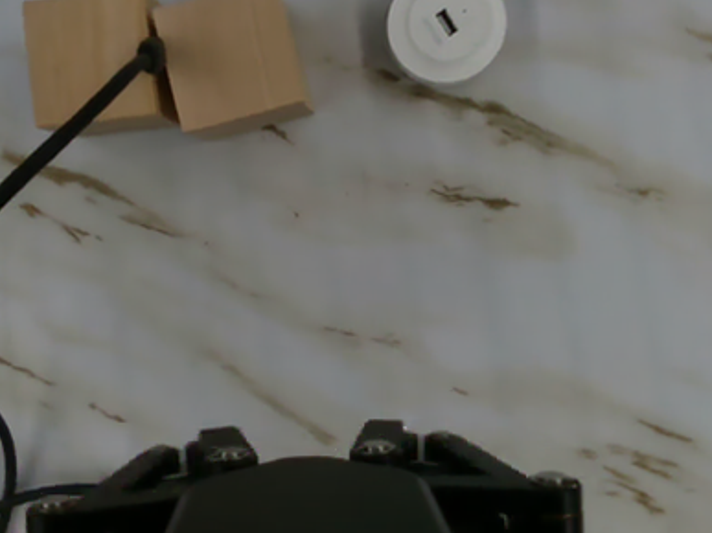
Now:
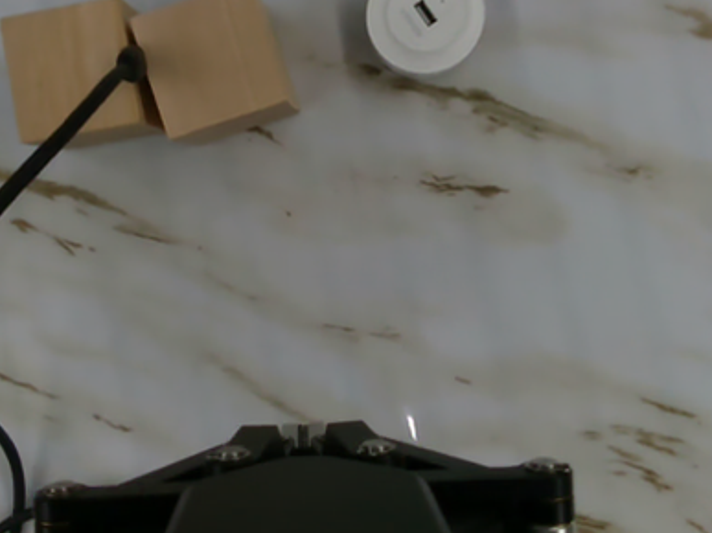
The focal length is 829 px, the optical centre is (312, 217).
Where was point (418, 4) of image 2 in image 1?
[440, 13]
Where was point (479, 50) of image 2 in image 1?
[497, 62]
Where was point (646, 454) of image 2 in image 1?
[640, 476]
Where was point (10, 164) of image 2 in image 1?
[23, 148]
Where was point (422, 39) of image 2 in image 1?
[442, 48]
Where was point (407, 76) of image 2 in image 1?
[424, 84]
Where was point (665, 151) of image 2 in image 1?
[676, 174]
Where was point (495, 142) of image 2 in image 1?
[508, 155]
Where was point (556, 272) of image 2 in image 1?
[561, 289]
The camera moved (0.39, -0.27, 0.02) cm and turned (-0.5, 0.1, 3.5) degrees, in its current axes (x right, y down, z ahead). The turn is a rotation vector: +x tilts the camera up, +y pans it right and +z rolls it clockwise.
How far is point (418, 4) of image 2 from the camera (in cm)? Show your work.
Same point in image 1: (440, 13)
Lens distortion: small
With the camera's turn undone = (440, 13) rotated by (0.5, -0.1, -3.5) degrees = (426, -2)
Parallax in x = 426 - 418 = 8 px, too small to triangulate
Estimated depth: about 41.9 cm
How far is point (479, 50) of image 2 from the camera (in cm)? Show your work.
Same point in image 1: (497, 62)
Lens distortion: small
With the camera's turn undone = (497, 62) rotated by (0.5, -0.1, -3.5) degrees = (486, 44)
Parallax in x = 486 - 479 = 7 px, too small to triangulate
Estimated depth: about 43.8 cm
